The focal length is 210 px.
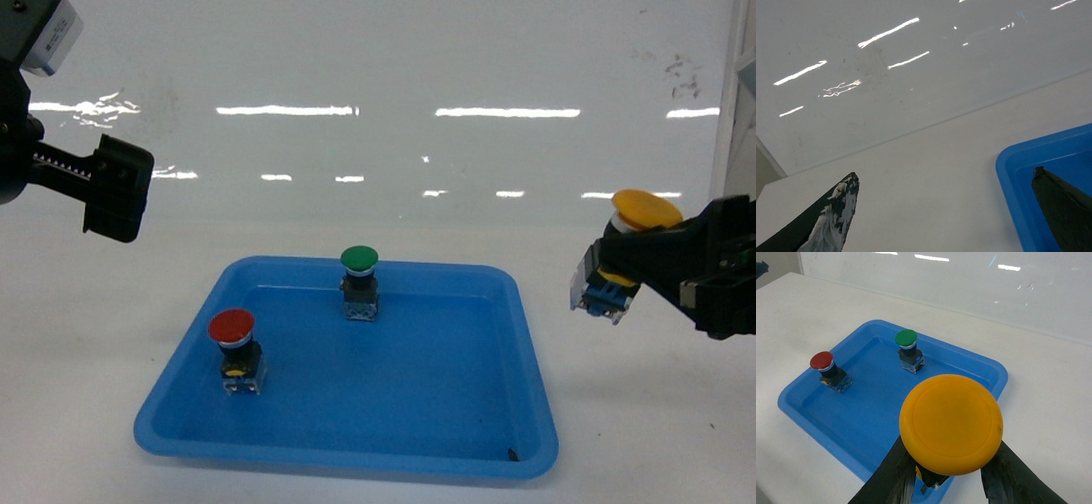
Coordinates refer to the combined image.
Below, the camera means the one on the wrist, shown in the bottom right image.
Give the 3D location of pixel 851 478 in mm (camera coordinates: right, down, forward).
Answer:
(-105, 134, 289)

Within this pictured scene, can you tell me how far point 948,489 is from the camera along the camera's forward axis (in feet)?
0.854

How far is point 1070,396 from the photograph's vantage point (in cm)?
32.4

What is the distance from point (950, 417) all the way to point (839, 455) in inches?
10.18

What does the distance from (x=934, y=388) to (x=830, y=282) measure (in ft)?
2.493

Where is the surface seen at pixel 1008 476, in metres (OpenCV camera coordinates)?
(0.026, 0.031, 0.068)

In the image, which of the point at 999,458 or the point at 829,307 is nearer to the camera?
the point at 999,458

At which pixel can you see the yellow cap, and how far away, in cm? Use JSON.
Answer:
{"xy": [950, 422], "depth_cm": 7.2}

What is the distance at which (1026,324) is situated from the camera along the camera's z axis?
443 millimetres

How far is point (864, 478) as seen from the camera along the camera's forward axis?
258 millimetres

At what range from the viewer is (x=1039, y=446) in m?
0.286

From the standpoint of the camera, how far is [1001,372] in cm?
32.9

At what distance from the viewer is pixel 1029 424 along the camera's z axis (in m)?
0.305

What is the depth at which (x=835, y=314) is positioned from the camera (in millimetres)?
562

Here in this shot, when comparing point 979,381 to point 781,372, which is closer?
point 979,381

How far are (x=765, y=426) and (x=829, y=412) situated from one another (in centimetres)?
11.6

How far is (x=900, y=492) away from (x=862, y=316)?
21.11 inches
